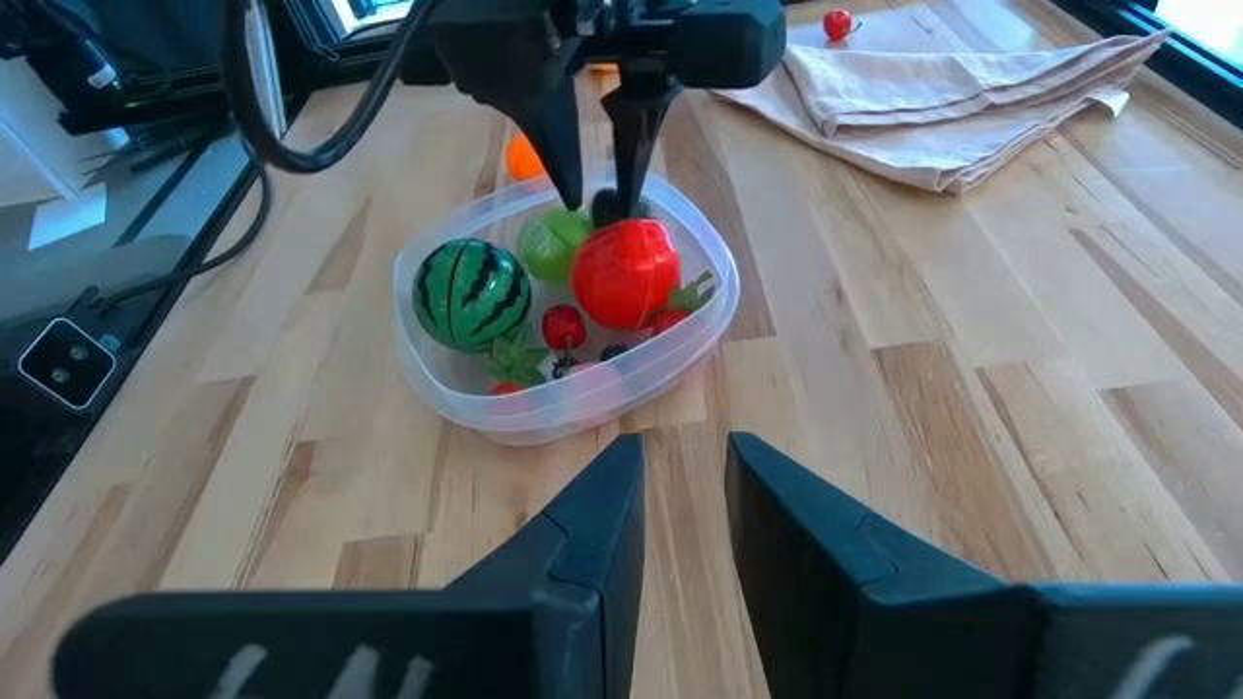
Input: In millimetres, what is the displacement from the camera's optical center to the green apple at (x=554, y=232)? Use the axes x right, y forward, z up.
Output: (-43, 337, 65)
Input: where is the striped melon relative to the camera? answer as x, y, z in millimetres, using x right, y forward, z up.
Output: (-78, 304, 33)
